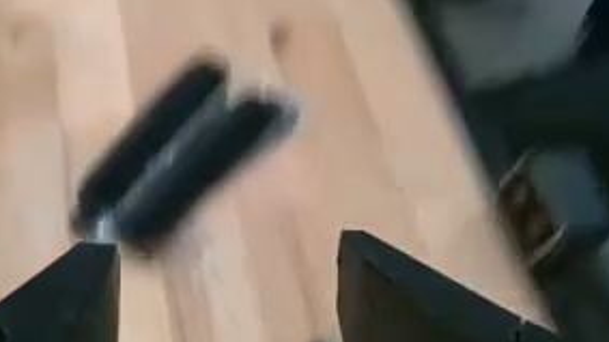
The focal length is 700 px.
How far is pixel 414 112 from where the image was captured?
445mm

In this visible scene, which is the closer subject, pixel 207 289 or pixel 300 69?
pixel 207 289

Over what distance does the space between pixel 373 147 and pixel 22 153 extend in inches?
8.24

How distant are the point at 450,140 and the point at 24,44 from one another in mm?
278

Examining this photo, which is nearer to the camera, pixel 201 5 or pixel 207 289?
pixel 207 289

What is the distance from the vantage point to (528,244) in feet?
1.288

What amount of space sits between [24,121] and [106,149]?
5.7cm

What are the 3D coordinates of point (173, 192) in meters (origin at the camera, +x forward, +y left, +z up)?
(0.386, 0.074, -0.012)

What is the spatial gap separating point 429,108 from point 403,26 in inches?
2.66

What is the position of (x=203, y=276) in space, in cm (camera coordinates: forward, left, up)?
(37.2, 5.5, -5.6)

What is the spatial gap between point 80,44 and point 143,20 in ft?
0.151

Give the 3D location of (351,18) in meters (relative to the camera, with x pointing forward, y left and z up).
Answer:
(0.481, -0.030, 0.103)

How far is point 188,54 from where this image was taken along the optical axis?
450mm

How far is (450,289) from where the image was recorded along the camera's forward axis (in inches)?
3.54

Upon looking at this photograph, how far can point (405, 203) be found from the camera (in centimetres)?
41.1

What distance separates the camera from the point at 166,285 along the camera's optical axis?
367 mm

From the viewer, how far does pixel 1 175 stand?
0.388 m

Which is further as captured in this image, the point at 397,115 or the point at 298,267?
the point at 397,115

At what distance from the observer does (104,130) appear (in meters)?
0.412

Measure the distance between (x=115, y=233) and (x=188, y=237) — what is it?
40 mm

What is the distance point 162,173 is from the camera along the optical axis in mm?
394
